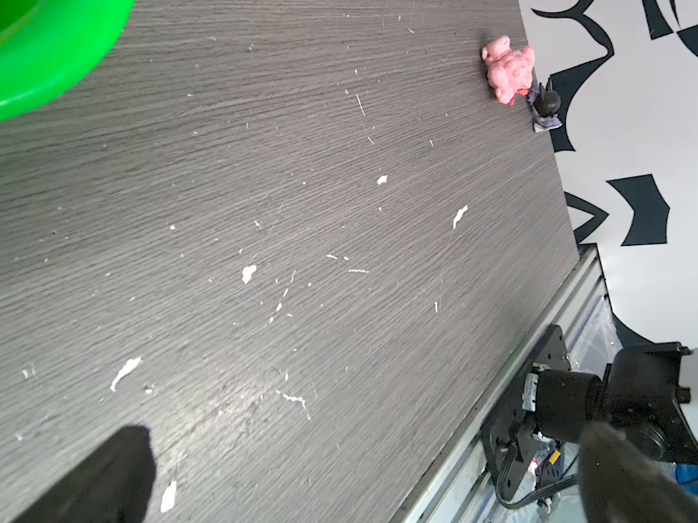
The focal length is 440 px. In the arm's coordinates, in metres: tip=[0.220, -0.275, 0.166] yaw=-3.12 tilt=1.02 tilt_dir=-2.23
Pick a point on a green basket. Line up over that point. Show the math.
Green basket: at (54, 8)
Spot straight below the gripper: (113, 389)
Error right in the image ≈ -0.058 m
Error up in the image ≈ 0.100 m
Image right, in the arm's axes = (cos(yaw), sin(yaw)) = (cos(-3.12), sin(-3.12)) = (-1.000, -0.022)
Image up, in the arm's axes = (-sin(yaw), cos(yaw)) = (0.022, -1.000)
Move = error right · image right + error up · image up = -0.058 · (-1.000, -0.022) + 0.100 · (0.022, -1.000) = (0.060, -0.099) m
New position = tip + move = (0.220, -0.275) + (0.060, -0.099) = (0.280, -0.374) m
Length of the move = √(0.060² + (-0.099)²) = 0.116 m
Lined up to begin with (within 0.02 m)? 0.116 ≥ 0.02, so no
